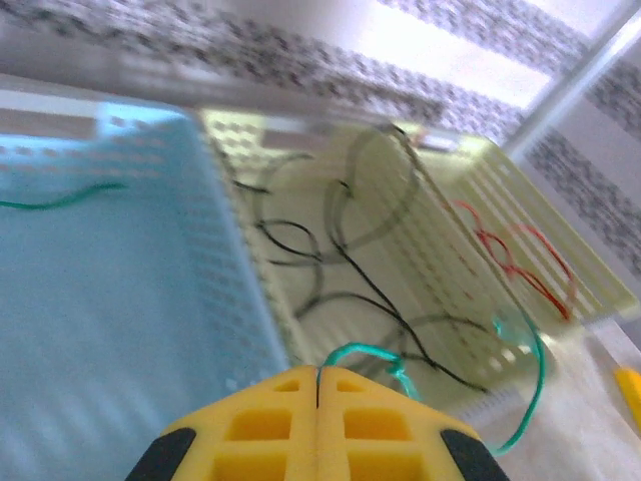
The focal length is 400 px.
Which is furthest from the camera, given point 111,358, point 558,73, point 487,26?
point 558,73

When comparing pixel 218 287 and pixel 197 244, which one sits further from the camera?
pixel 197 244

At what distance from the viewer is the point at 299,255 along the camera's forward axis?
0.374 metres

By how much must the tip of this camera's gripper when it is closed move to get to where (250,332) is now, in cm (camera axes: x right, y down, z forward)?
(-3.8, 1.7, 13.7)

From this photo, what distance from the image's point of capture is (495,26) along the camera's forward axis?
0.541 metres

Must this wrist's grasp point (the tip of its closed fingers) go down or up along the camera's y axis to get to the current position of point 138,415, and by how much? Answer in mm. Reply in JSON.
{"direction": "down", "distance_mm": 68}

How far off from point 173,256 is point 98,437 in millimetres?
137

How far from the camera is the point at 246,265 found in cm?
23.6

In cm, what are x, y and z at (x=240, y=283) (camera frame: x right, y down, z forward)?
(-4.4, 2.4, 23.9)

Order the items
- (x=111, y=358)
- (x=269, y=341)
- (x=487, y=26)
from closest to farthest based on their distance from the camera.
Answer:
(x=269, y=341) → (x=111, y=358) → (x=487, y=26)

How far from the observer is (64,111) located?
26.8 centimetres

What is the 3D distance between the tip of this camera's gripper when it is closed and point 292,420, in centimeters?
2.6

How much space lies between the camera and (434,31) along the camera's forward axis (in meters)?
0.518

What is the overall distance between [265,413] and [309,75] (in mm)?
505

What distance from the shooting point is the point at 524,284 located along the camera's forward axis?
1.665 feet

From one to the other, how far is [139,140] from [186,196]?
2.26 inches

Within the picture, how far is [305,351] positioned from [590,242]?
639 mm

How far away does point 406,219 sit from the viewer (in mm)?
408

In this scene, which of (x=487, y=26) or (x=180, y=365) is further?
(x=487, y=26)

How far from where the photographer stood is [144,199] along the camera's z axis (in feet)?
1.097

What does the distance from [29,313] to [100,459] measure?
10.1cm

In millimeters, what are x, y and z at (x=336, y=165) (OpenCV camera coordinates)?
(25, -87, 442)

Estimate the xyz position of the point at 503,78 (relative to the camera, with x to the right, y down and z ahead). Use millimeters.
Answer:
(302, -264, 623)

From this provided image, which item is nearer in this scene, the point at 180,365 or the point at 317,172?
the point at 180,365

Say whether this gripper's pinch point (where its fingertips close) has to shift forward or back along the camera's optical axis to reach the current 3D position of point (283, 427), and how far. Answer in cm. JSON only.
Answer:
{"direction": "back", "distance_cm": 2.2}

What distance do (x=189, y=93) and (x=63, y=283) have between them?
0.976 ft

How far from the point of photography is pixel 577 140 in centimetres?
66.7
